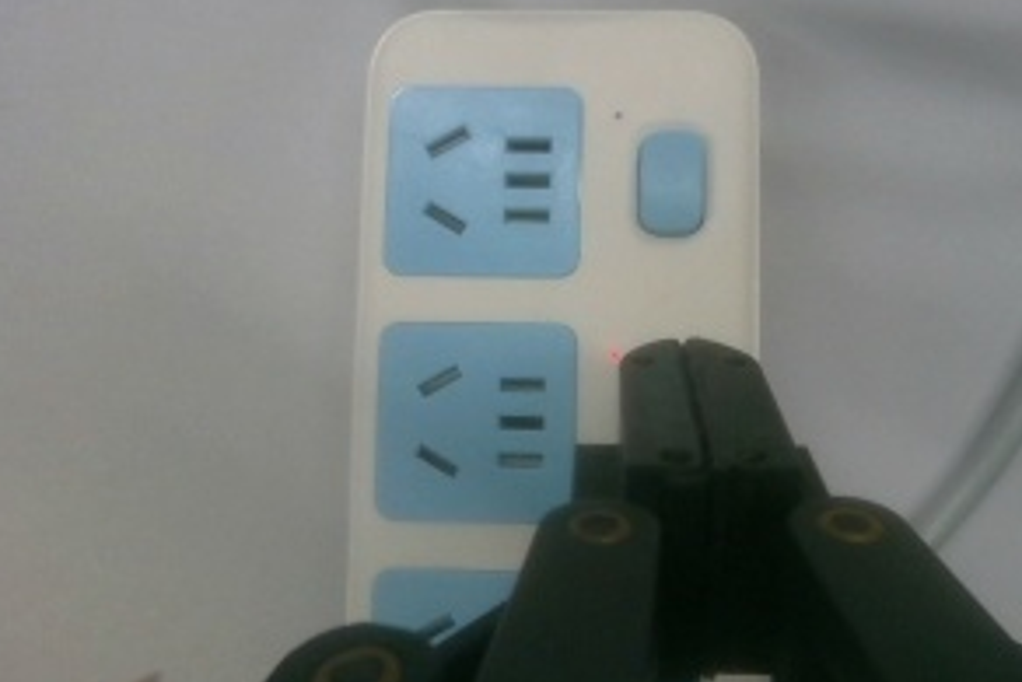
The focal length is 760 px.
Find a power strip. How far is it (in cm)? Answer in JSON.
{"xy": [561, 148], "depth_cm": 13.4}
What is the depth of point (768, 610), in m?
0.079
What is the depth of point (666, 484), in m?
0.079
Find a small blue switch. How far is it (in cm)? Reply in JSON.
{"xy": [673, 148], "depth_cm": 13.3}
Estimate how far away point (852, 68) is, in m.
0.164
